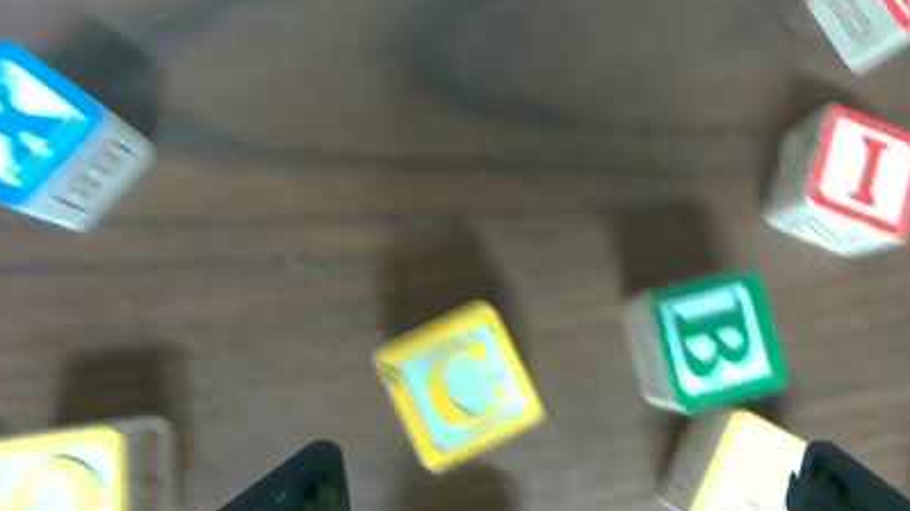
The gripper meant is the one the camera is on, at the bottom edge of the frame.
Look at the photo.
With respect to the fingers, the blue-faced cube at pixel (19,131) is located on the left.
The approach-axis offset between the TCP and the blue-faced cube at pixel (19,131) is 9.0 cm.
Relative to where the jaws point in the wrist view, the blue-faced cube at pixel (19,131) is 1.7 cm up.
